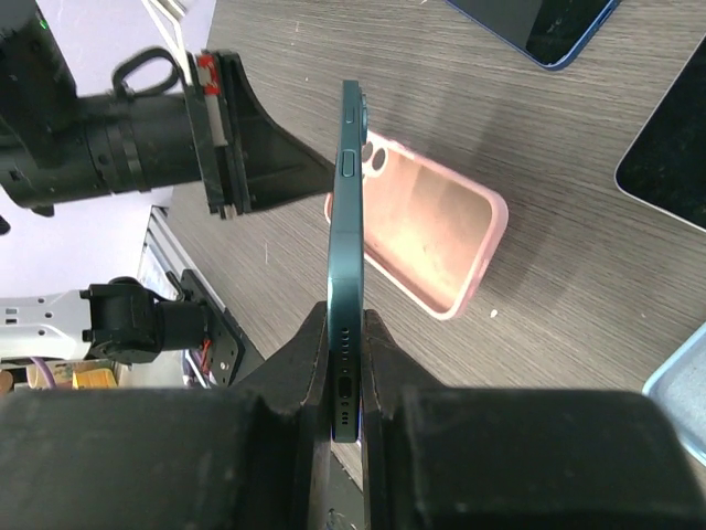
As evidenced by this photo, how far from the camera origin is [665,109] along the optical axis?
20.3cm

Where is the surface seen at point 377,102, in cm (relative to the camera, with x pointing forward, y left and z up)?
(35.7, -1.9, 13.5)

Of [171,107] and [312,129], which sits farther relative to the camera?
[312,129]

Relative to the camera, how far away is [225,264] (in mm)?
549

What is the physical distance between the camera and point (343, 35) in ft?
1.296

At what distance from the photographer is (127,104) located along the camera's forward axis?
0.799 feet

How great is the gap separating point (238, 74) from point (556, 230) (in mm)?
205

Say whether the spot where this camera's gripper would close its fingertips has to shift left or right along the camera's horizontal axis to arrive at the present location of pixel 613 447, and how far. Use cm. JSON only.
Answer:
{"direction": "right", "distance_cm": 2.2}

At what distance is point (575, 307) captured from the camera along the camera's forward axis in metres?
0.236

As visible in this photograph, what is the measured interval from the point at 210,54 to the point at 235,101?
0.030 meters

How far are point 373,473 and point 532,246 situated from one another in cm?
22.6

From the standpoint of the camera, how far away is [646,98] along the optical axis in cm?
21.5

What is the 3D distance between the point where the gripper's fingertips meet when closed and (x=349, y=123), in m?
0.067

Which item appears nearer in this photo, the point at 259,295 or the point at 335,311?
the point at 335,311

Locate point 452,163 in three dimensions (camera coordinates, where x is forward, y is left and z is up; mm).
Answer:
(300, -68, 70)

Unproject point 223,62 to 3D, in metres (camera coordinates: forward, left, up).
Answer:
(0.245, 0.075, 0.115)

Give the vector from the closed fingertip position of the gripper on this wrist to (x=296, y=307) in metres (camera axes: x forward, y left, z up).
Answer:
(0.282, 0.055, -0.025)

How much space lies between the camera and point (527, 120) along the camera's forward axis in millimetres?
261

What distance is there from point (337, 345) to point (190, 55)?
209 mm

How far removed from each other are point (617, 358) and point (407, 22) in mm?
282

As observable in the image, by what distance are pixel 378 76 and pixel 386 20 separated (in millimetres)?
46

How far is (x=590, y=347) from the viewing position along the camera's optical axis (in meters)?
0.229

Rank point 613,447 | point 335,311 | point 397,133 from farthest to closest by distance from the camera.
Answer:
point 397,133 → point 335,311 → point 613,447

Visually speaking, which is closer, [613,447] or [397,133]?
[613,447]

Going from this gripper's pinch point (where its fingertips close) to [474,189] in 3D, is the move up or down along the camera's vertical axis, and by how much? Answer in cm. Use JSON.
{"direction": "up", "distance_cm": 5.7}

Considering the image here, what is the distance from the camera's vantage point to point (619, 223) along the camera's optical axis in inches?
8.73

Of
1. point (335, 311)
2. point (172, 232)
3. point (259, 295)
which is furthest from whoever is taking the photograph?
point (172, 232)
